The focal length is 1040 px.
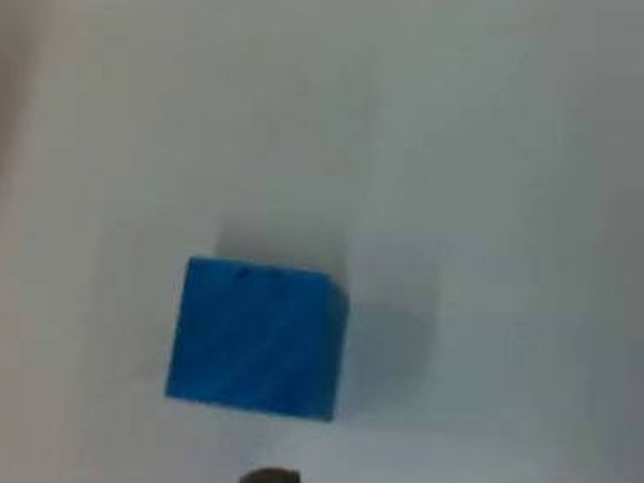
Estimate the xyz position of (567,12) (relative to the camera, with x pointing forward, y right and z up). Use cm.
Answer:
(40.7, 9.6, 8.9)

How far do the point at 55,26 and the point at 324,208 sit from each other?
0.142 m

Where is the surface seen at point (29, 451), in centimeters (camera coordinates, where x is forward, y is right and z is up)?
(39.9, -11.0, -8.0)

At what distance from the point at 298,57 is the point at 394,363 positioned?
0.428ft

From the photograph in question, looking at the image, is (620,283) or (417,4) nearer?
(620,283)

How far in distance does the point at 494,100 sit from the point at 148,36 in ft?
0.475

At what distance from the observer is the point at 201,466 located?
38.6 cm

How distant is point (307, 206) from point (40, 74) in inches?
5.06

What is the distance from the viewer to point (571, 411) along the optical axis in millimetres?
368

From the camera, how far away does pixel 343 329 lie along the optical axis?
0.380 meters

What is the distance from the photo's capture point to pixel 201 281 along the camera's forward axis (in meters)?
0.351

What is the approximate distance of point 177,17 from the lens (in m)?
0.435

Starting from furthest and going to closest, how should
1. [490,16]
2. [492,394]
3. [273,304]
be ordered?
[490,16]
[492,394]
[273,304]

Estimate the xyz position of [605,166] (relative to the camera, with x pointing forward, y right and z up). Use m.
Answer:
(0.388, 0.106, 0.028)

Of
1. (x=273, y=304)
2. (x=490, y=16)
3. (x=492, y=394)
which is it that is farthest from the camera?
(x=490, y=16)

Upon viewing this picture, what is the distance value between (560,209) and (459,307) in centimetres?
5.3

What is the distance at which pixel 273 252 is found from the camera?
0.402 m

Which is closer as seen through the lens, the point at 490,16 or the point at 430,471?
the point at 430,471

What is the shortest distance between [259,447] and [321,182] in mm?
104

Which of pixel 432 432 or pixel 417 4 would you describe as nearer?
pixel 432 432

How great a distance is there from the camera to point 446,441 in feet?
1.223

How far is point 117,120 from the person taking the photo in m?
0.427

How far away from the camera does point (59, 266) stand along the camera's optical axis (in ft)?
1.363
